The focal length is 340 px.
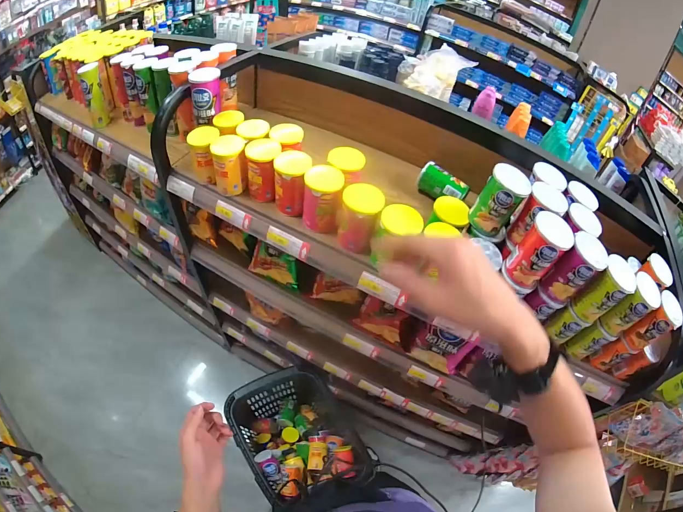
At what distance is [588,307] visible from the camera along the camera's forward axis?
450mm

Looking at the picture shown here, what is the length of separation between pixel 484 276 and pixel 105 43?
57.15 inches

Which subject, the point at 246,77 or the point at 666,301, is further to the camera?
the point at 246,77

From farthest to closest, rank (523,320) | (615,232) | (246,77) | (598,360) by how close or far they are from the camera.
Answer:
(246,77) > (615,232) > (598,360) > (523,320)

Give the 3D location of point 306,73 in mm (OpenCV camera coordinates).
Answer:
(-103, -509, 832)

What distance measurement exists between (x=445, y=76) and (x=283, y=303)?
77.5cm

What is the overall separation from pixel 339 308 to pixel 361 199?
0.362m

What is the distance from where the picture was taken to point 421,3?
209.8 centimetres

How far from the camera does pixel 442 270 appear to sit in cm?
28.6

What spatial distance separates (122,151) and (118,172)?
30.4 cm

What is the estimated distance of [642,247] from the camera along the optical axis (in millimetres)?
612

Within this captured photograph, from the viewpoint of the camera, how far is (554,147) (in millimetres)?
800

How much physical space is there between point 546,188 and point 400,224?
10.42 inches

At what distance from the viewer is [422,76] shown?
0.766 m

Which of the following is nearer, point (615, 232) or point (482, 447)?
point (615, 232)

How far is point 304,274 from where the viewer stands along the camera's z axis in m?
0.864

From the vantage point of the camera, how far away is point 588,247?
0.407 m

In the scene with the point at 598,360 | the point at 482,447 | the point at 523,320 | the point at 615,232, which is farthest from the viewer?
the point at 482,447

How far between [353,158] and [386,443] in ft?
4.657

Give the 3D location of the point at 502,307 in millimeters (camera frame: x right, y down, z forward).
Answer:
(147, 48, 279)

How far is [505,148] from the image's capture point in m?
0.713

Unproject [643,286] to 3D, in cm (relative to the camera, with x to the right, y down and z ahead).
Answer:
(50.3, 5.4, 38.9)
